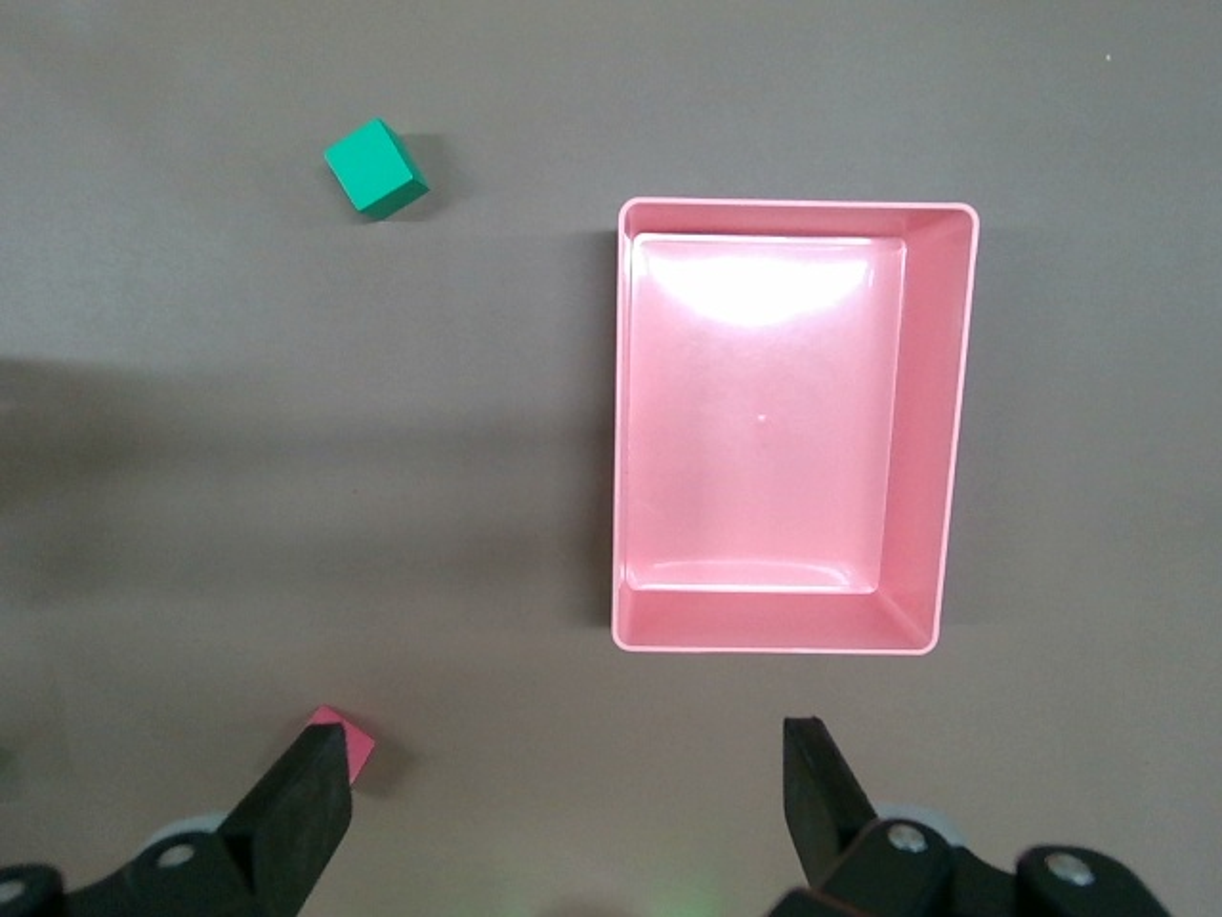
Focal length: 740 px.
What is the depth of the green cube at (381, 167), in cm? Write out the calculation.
Actual size ≈ 5.5 cm
Edges: (344, 190), (407, 151)
Size in the image = sqrt((407 - 344)^2 + (190 - 151)^2) = 74 px
Distance from the camera = focal length * actual size / size in the image = 740 * 5.5 / 74 = 55.0 cm
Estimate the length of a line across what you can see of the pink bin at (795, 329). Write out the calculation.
Actual size ≈ 32.4 cm
Edges: (790, 651), (798, 204)
Size in the image = sqrt((798 - 790)^2 + (651 - 204)^2) = 447 px
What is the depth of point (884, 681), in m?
0.66
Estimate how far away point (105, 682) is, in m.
0.67
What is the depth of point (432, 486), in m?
0.63
